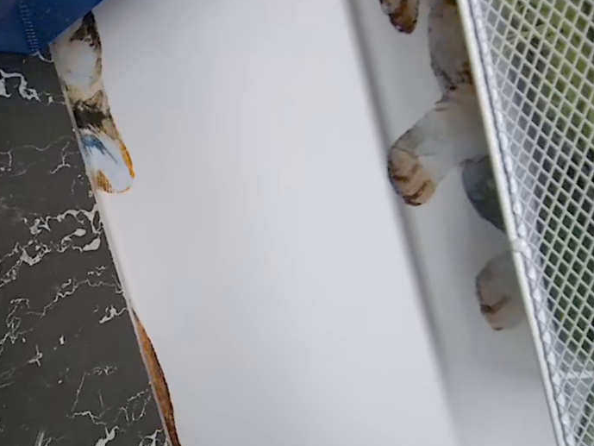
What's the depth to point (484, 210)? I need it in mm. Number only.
472
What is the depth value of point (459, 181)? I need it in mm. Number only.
473
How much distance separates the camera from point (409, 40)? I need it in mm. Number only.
466
